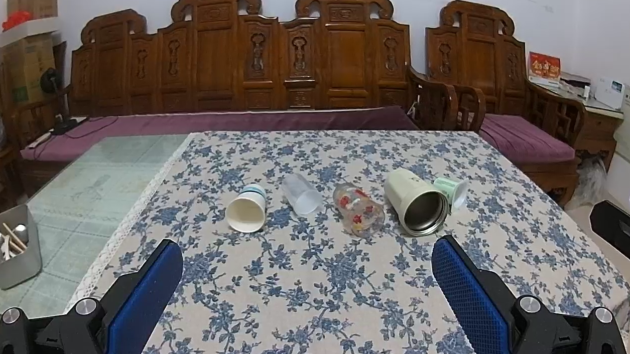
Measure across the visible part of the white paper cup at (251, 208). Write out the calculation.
Physical size ~ 7.2 cm
Edge pixels: (226, 208), (266, 208)
Apparent size = 266 - 226 = 40 px
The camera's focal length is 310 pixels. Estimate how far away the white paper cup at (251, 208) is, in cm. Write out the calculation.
Depth = focal length * physical size / apparent size = 310 * 7.2 / 40 = 55.8 cm
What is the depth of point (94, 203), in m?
0.596
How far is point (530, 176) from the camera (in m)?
1.100
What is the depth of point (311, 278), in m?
0.433
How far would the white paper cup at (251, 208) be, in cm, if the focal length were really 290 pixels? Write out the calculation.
Depth = focal length * physical size / apparent size = 290 * 7.2 / 40 = 52.2 cm
